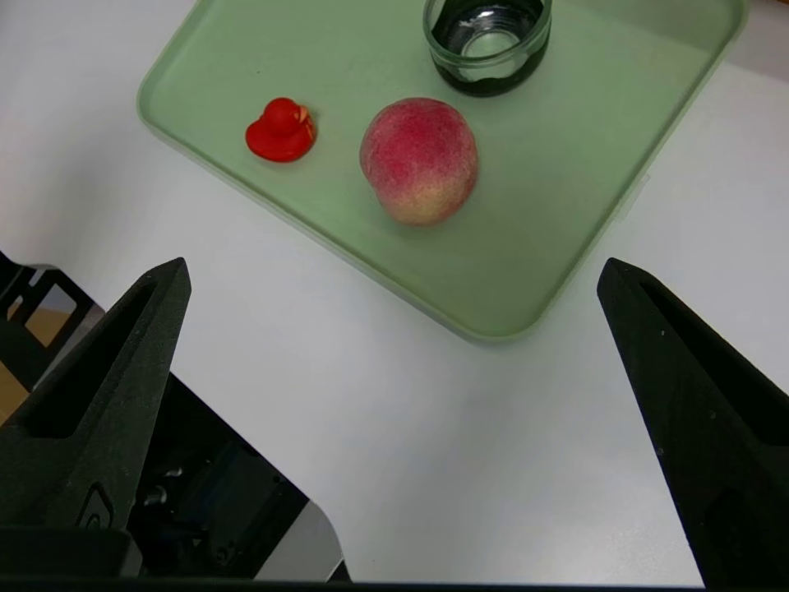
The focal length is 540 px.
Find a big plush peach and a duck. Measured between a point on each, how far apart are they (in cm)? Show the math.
Big plush peach: at (420, 146), depth ≈ 29.6 cm
Duck: at (281, 134), depth ≈ 37.6 cm
Gap in the image plane ≈ 9.2 cm
Depth gap = 37.6 - 29.6 = 8.0 cm
Total distance = √(gap in the image plane² + depth gap²) = √(9.2² + 8.0²) = 12.2 cm
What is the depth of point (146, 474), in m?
0.51
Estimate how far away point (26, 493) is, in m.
0.07
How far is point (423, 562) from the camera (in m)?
0.31
